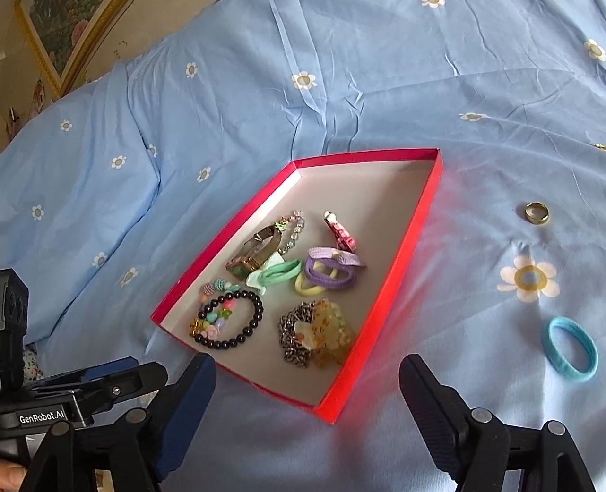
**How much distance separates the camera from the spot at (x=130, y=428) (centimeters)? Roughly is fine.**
Depth: 6 centimeters.

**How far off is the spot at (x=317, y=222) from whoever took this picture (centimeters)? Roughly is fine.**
I'd say 31 centimeters.

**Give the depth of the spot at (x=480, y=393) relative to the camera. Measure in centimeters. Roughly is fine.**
That's 11 centimeters.

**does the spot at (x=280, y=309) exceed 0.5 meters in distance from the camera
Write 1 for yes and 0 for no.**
0

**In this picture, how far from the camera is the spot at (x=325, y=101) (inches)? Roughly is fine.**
Approximately 20 inches.

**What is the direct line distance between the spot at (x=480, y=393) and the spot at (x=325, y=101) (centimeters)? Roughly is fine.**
Just about 54 centimeters.

